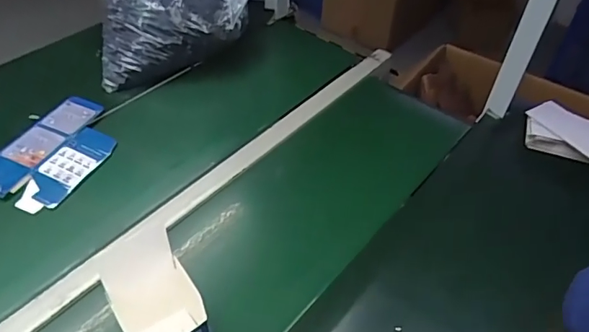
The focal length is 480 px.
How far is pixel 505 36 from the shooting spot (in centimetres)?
229.5

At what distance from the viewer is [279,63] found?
42.77 inches

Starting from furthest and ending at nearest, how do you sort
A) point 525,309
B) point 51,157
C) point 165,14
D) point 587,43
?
point 587,43
point 165,14
point 51,157
point 525,309

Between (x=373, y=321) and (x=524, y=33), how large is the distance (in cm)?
56.5

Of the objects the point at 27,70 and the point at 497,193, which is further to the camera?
the point at 27,70

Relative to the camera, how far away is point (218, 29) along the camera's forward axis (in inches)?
37.13

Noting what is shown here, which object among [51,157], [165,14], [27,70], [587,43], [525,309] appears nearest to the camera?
[525,309]

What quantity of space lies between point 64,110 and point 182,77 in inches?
9.30

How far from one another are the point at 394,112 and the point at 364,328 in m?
0.509

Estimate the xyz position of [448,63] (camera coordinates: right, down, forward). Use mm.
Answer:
(476, -319, 1472)

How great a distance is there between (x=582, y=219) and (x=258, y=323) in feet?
1.806

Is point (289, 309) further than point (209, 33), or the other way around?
point (209, 33)

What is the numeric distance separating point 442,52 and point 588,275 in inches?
48.11

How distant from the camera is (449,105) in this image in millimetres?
1444

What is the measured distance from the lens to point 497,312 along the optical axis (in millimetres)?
646

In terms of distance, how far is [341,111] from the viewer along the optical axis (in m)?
0.974

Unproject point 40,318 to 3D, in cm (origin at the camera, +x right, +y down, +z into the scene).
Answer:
(-32.8, 19.7, 61.8)

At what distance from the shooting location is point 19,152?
791 millimetres

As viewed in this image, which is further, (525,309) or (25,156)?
(25,156)

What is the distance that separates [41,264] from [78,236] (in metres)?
0.068

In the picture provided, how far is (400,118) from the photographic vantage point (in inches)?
39.14

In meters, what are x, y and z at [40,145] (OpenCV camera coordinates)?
(-0.426, -0.034, 0.803)

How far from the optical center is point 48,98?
3.472 feet
